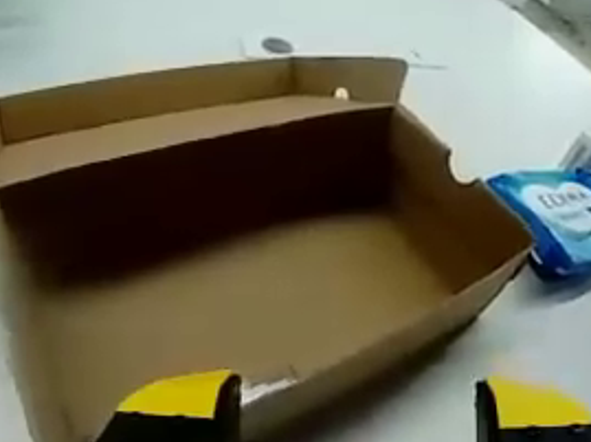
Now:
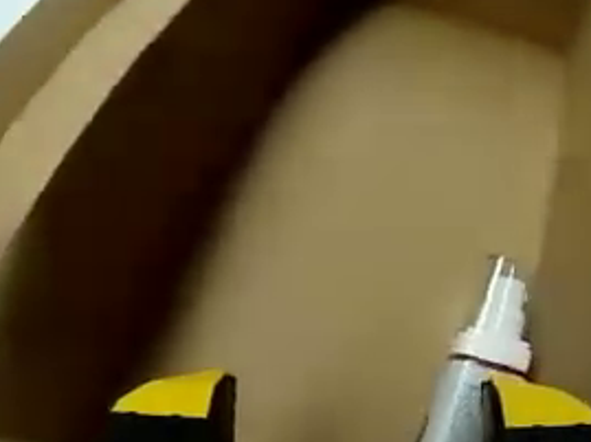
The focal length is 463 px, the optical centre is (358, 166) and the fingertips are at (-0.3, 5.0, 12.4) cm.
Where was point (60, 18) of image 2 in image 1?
[198, 84]
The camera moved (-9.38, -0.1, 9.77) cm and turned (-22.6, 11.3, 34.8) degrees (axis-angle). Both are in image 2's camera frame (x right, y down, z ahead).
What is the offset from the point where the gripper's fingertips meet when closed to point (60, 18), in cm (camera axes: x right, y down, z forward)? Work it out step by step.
Same point in image 1: (198, 84)
Lens distortion: too large to triangulate
Depth by eye ≈ 22.3 cm
Right of the camera ≈ -17.7 cm
Down from the camera ≈ -8.8 cm
Offset = (right, down, depth) − fingertips = (-17.7, -8.8, 22.3) − (-0.3, 5.0, 12.4) = (-17.4, -13.8, 9.9) cm
Is that point where the fingertips would close? no
